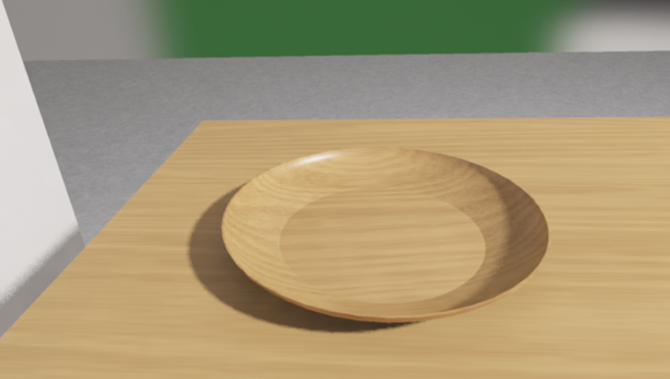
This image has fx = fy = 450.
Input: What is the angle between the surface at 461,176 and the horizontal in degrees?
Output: 35°
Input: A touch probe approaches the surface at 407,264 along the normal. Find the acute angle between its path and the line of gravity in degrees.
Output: 0°
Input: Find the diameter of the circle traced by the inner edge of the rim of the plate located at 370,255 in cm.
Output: 25.6 centimeters
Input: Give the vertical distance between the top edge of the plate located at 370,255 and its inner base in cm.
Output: 2.8 centimeters
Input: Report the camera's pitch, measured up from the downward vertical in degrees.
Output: 62°
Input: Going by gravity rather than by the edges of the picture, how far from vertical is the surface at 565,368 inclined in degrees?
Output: 90°
